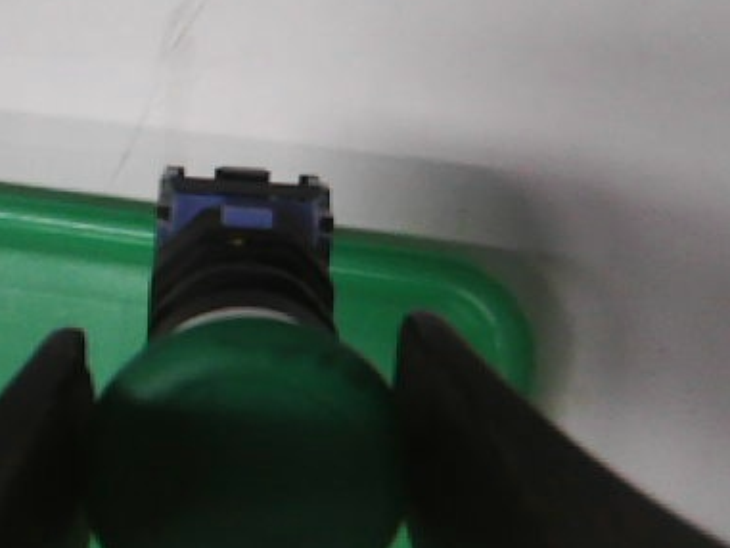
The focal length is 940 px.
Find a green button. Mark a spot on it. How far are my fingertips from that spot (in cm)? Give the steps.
Where the fingertips would meet: pixel (259, 395), depth ≈ 11.7 cm
Green button: pixel (248, 479), depth ≈ 10.5 cm
Forward = object depth − fingertip depth = 10.5 − 11.7 = -1.2 cm
Right of the fingertips ≈ -0.2 cm
Down from the fingertips ≈ 0.6 cm
Straight-line distance = √(forward² + right² + down²) = √((-1.2)² + (-0.2)² + 0.6²) = 1.4 cm
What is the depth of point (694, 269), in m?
0.283
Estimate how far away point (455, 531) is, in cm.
9.1
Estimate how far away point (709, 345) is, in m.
0.283
